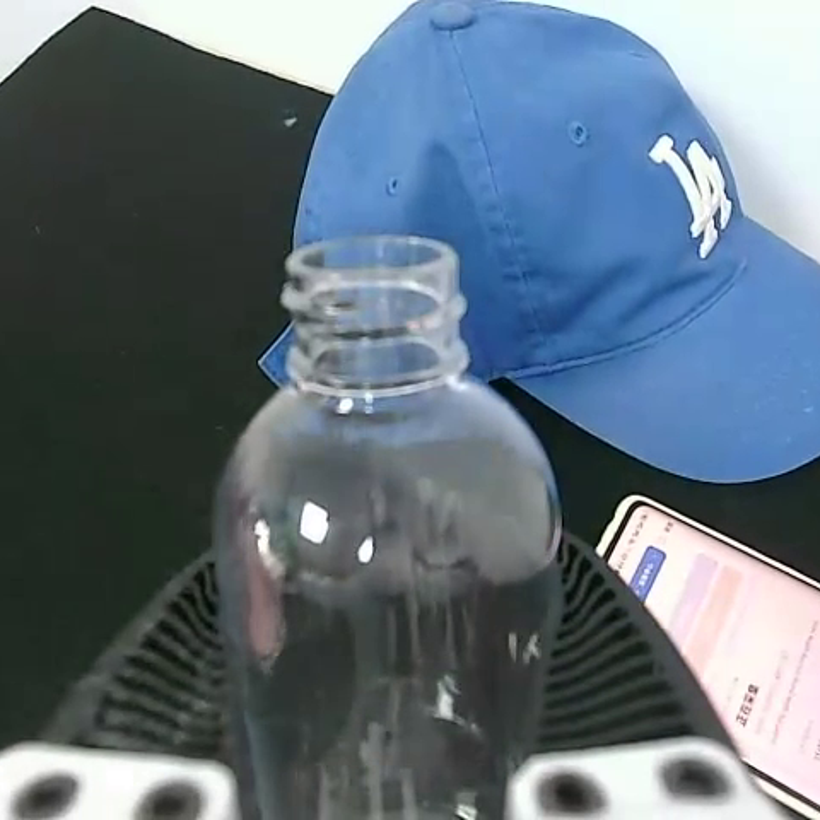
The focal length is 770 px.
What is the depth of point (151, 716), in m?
0.086
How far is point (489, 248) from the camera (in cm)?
26.7
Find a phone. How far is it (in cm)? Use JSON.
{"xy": [810, 667], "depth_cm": 26.0}
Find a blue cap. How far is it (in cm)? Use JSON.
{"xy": [571, 257], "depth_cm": 27.4}
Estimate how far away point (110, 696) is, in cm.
8.6
